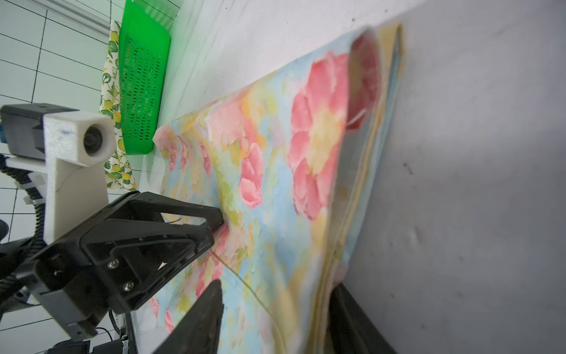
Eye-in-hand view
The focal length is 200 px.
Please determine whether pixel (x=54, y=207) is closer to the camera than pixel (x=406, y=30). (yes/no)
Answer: No.
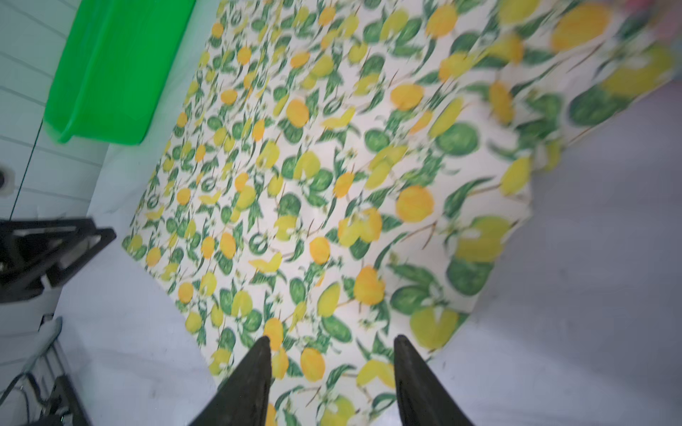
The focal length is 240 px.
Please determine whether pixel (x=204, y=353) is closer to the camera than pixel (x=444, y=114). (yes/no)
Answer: No.
